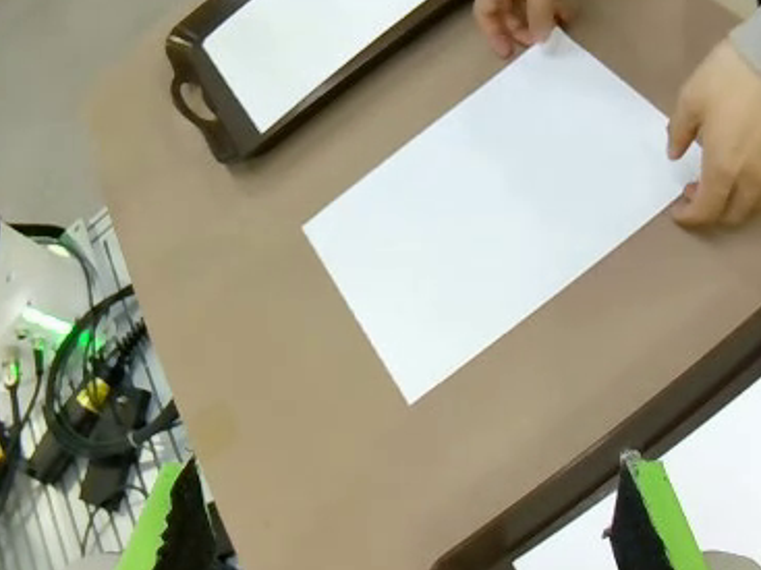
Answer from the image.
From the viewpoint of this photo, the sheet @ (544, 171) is 23.2 inches away.
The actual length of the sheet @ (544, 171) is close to 11.6 inches.
